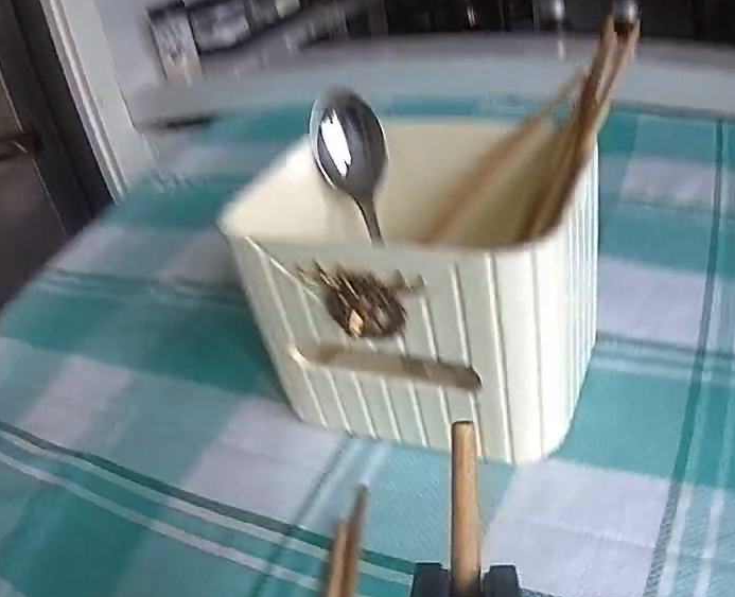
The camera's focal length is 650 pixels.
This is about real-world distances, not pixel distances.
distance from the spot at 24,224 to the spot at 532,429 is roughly 1072 millimeters
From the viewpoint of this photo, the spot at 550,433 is 299 millimeters away.
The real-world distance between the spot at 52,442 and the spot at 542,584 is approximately 327 millimeters.
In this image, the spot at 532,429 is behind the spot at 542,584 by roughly 39 millimeters.
